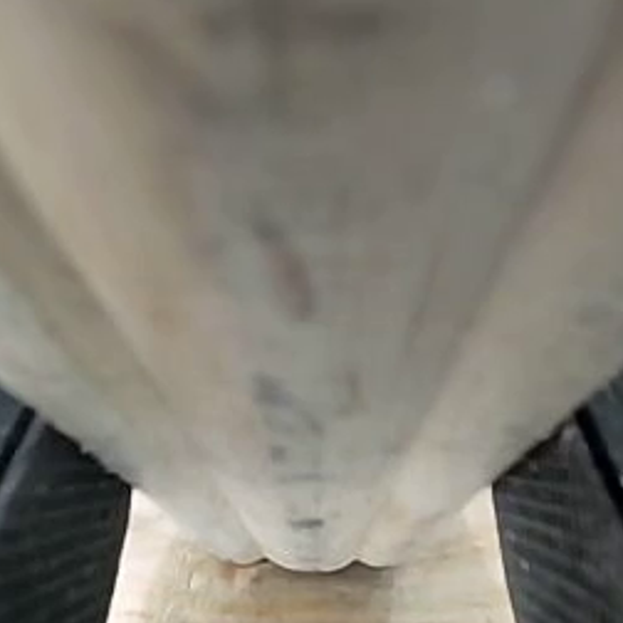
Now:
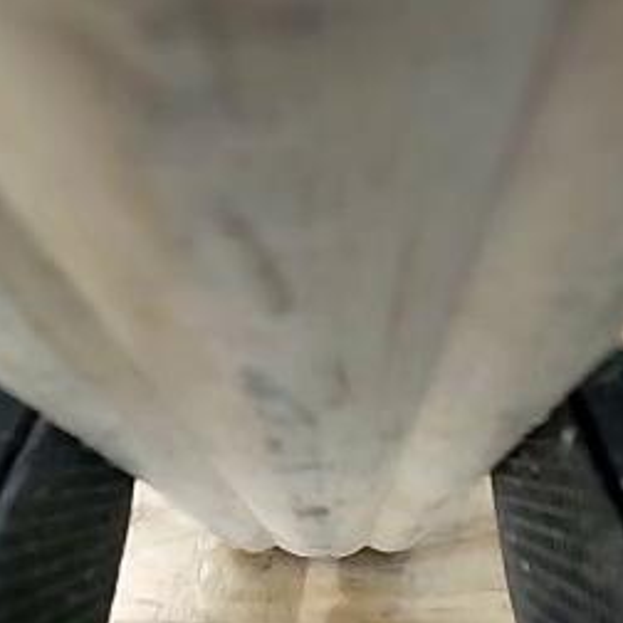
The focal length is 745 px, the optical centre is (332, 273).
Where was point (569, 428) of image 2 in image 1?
on the gripper
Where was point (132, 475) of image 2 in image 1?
on the gripper
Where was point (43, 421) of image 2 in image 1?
on the gripper
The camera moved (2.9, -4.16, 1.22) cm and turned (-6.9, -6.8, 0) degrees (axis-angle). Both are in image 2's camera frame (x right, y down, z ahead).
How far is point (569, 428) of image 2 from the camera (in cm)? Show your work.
Match in image 1: it moves with the camera, so can't triangulate
Estimated depth ≈ 6.5 cm
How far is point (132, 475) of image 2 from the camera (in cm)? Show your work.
Match in image 1: it moves with the camera, so can't triangulate
Estimated depth ≈ 7.9 cm
